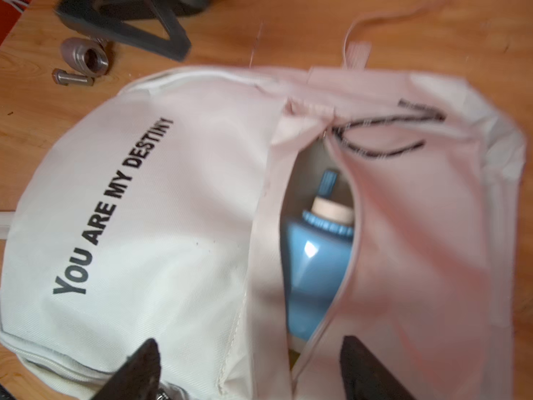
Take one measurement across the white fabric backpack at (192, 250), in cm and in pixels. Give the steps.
Physical size ≈ 39.7 cm
Endpoints: (5, 249), (514, 252)
Size in the image = sqrt((514 - 5)^2 + (252 - 249)^2) = 509 px
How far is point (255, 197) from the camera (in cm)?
17.7
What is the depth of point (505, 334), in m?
0.186
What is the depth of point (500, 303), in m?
0.192
